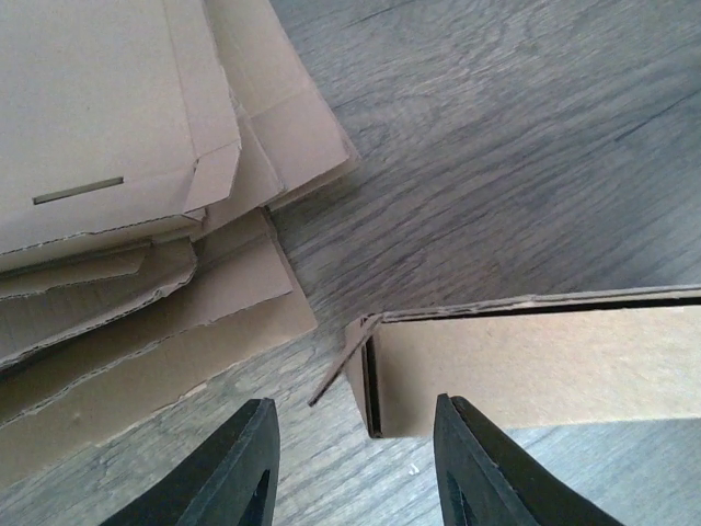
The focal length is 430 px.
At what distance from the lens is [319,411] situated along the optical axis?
0.765 ft

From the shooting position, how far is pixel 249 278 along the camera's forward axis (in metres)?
0.20

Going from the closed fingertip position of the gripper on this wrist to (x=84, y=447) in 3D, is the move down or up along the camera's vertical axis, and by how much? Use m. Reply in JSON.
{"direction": "down", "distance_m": 0.049}

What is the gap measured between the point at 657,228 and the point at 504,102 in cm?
11.9

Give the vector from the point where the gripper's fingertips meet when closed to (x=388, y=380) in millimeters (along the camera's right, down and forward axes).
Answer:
(8, -5, 15)

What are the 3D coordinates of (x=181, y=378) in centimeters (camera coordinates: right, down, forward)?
(-8.2, 5.3, 20.2)

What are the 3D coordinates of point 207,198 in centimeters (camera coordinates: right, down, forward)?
(-6.9, -3.2, 20.1)

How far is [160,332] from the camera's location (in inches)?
7.17

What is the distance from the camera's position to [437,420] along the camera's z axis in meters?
0.10

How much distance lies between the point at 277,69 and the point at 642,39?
231 millimetres

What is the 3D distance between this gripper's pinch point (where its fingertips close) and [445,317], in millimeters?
36

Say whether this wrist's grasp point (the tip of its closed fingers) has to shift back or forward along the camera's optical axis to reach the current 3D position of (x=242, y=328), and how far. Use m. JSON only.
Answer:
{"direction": "forward", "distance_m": 0.116}

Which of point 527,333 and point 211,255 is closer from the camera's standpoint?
point 527,333

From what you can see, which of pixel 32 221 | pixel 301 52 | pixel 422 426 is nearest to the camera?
pixel 422 426

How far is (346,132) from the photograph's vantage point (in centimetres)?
25.3

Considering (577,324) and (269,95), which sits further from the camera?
(269,95)

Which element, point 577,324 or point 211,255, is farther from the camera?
point 211,255

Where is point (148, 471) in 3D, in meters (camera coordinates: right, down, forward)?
(-0.109, 0.109, 0.225)

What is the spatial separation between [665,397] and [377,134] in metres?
0.20

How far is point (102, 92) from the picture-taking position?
0.23 m

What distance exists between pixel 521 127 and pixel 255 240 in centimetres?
17.2

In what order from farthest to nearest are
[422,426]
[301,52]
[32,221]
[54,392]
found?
[301,52] > [32,221] > [54,392] > [422,426]

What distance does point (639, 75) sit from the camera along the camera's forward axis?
0.27 metres

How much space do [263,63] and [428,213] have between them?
129 millimetres

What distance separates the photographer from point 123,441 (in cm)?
22.6

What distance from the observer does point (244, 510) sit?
0.261ft

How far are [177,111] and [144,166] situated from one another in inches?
1.37
